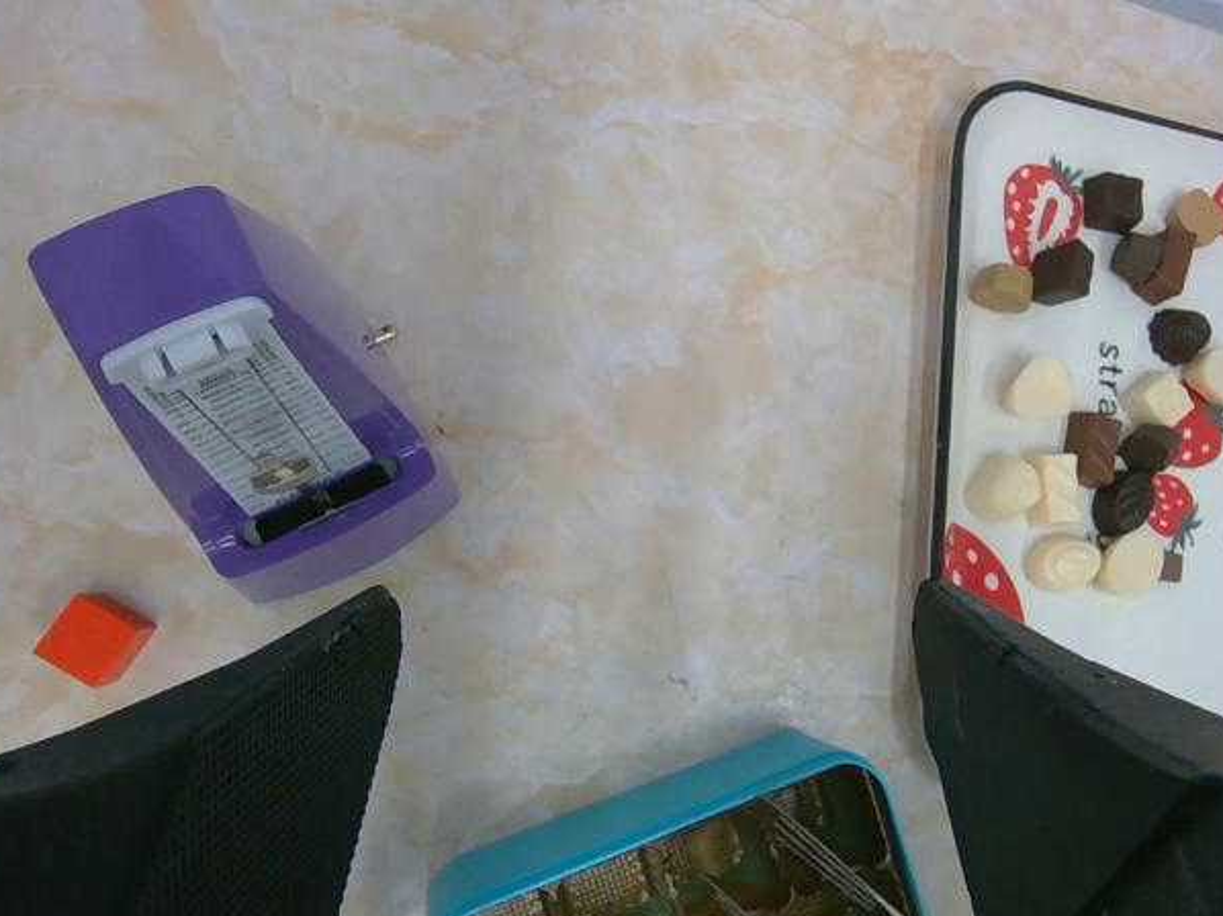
**Question:** Does the small orange cube located at (95, 640) fit in 10 millimetres of space side to side? Return a boolean.
**Answer:** False

**Question:** Find the depth of the small orange cube located at (95, 640).
**Answer:** Roughly 313 millimetres

**Question:** If I'm looking through this camera, how far away is the box located at (635, 829)?
**Answer:** Roughly 327 millimetres

